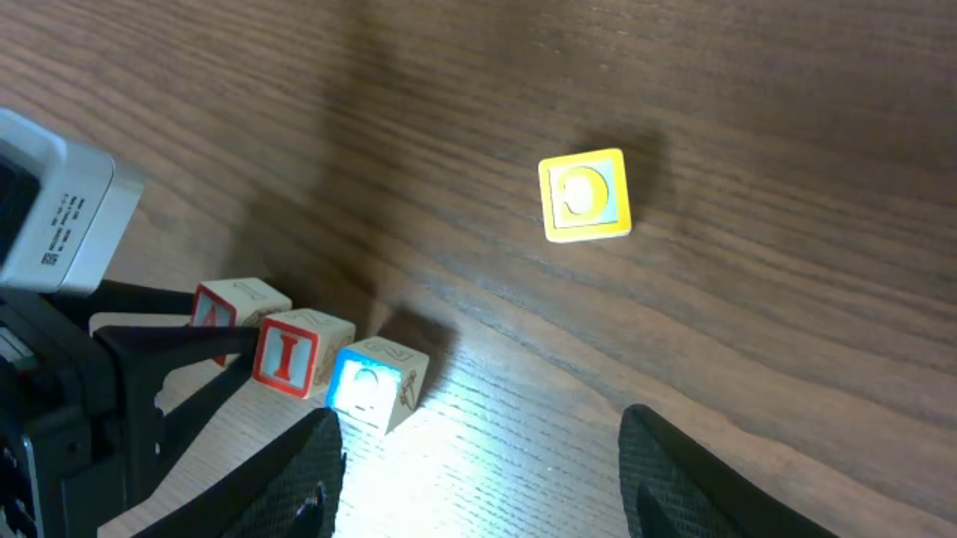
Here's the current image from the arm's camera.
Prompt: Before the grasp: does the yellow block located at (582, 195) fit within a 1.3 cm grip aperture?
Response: No

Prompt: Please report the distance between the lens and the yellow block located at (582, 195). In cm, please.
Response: Its depth is about 17.1 cm.

